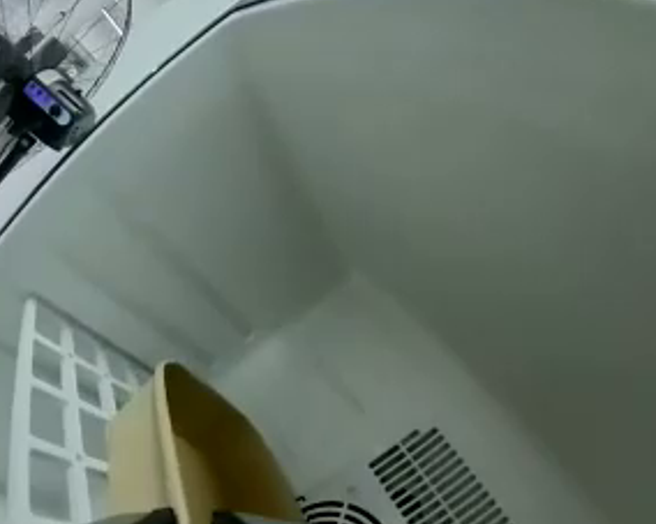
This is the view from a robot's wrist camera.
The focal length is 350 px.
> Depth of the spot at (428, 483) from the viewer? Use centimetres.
18.6 cm
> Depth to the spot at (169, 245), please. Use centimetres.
20.1 cm
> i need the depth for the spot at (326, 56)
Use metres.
0.136 m
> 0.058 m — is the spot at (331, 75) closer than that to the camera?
No
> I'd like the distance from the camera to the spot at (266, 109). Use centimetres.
19.5 cm
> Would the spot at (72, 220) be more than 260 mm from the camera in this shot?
No
